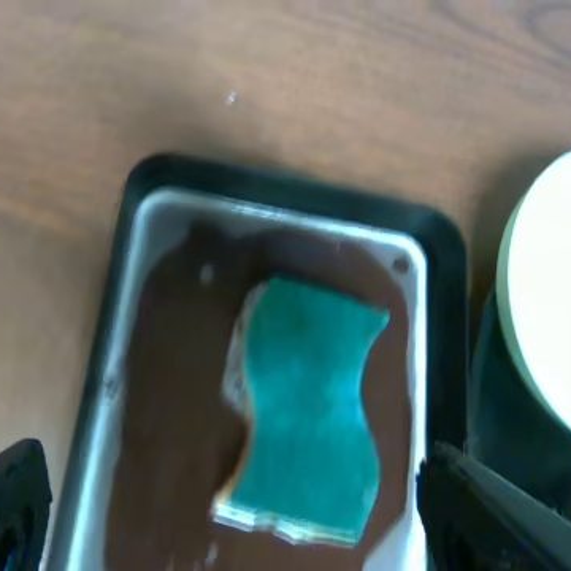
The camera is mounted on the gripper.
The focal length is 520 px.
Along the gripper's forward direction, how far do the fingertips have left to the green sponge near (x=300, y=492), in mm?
approximately 104 mm
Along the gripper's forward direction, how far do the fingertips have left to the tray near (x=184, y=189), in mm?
approximately 210 mm
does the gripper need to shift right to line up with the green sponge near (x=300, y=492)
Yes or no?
yes
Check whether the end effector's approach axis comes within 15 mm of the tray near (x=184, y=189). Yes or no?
no
